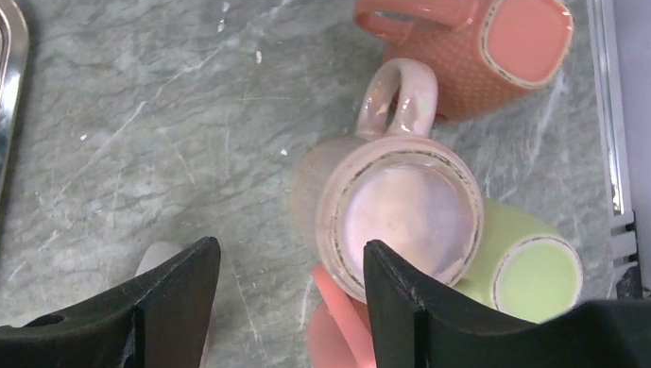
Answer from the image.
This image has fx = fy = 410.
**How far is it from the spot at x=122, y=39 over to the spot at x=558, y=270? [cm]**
30

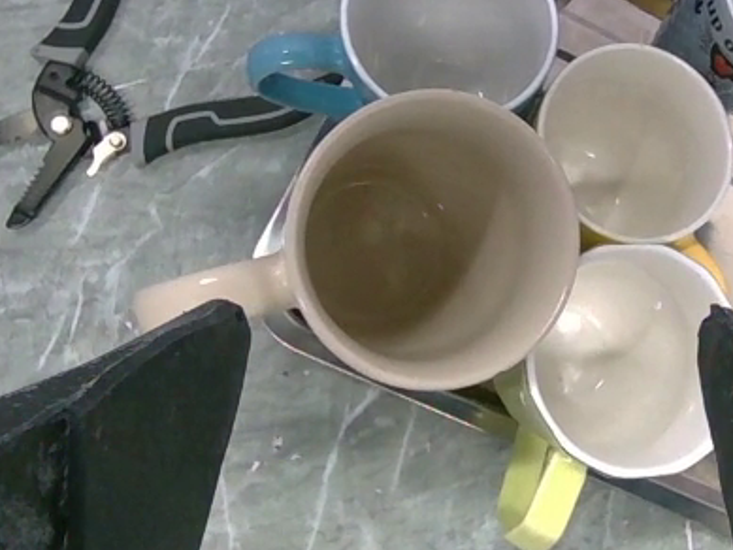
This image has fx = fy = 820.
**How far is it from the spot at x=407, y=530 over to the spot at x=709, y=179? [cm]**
20

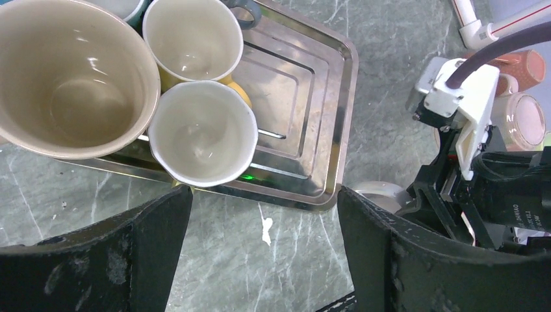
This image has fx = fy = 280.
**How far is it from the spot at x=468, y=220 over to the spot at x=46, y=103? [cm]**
36

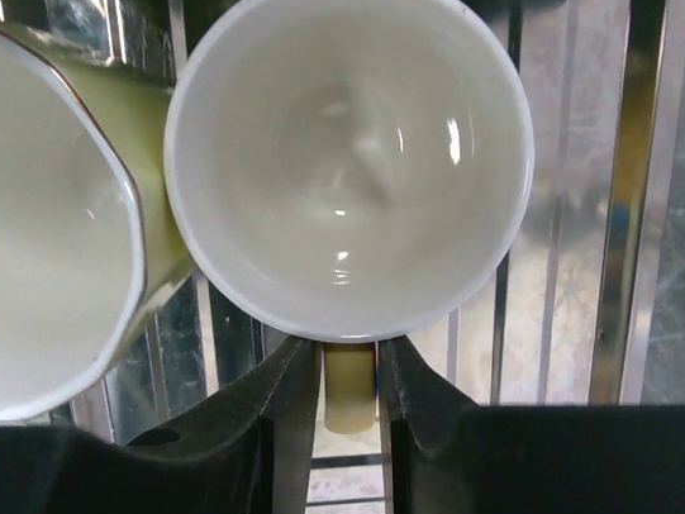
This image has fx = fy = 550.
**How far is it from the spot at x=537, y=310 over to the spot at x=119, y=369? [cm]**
18

